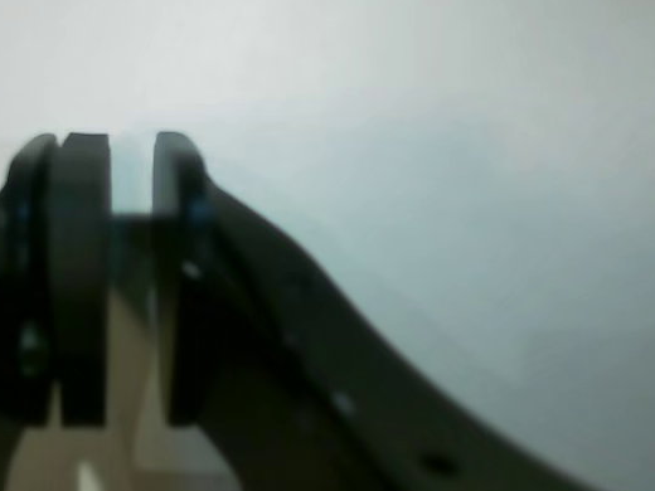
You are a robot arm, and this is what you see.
pixel (231, 155) camera range = 4.4 inches.
pixel (461, 33) depth = 4.5 inches.
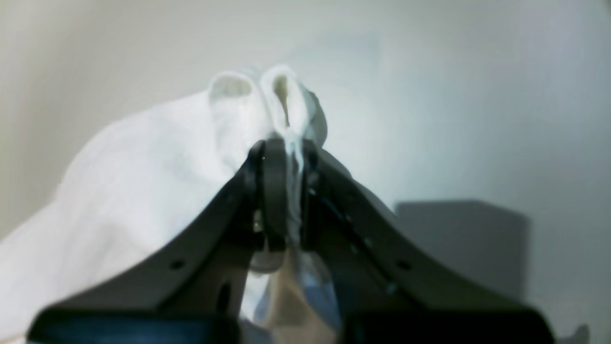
pixel (120, 321) camera range = 1.5 inches.
pixel (446, 234) depth = 3.9 inches.
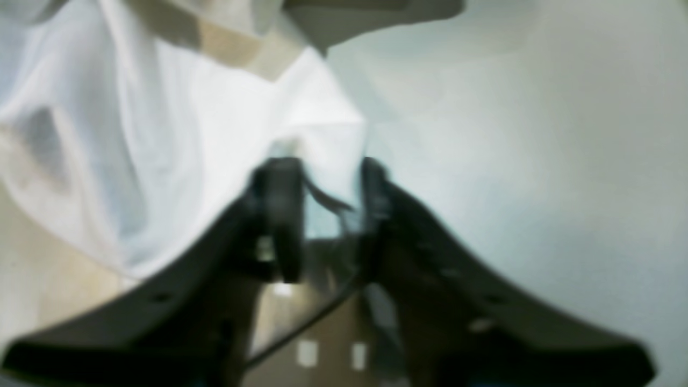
pixel (672, 267) camera range = 4.0 inches.
pixel (670, 112) depth = 4.2 inches.
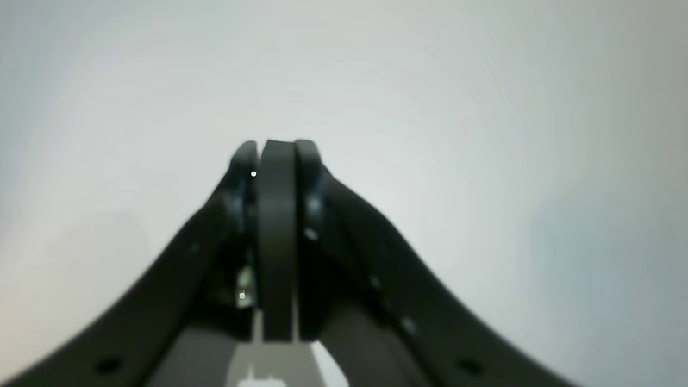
pixel (191, 8) camera range = 8.5 inches.
pixel (597, 135) depth = 8.5 inches.
